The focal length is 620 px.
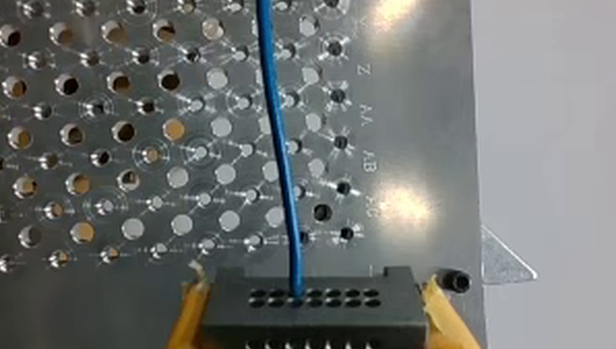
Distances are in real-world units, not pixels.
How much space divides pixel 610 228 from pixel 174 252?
20.6 cm

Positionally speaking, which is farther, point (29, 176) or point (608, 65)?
point (608, 65)

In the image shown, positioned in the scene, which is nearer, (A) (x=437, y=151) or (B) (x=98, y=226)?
(B) (x=98, y=226)

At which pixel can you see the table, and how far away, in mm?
(19, 108), 251 mm

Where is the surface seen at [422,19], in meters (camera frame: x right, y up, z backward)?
(0.050, 0.067, -0.276)

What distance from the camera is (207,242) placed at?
26.1cm

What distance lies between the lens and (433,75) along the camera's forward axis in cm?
27.6

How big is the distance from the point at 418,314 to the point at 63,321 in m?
0.18

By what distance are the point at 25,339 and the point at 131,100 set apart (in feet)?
0.35

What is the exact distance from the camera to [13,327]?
0.820 ft

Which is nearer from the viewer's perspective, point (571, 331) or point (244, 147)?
point (244, 147)

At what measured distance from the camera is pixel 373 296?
0.13 metres

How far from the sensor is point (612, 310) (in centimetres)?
30.1

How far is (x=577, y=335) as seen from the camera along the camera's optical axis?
0.977 ft

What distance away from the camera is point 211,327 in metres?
0.12

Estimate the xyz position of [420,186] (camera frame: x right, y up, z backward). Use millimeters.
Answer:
(50, -6, -275)

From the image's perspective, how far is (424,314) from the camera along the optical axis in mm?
119

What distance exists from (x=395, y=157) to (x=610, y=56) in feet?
0.38
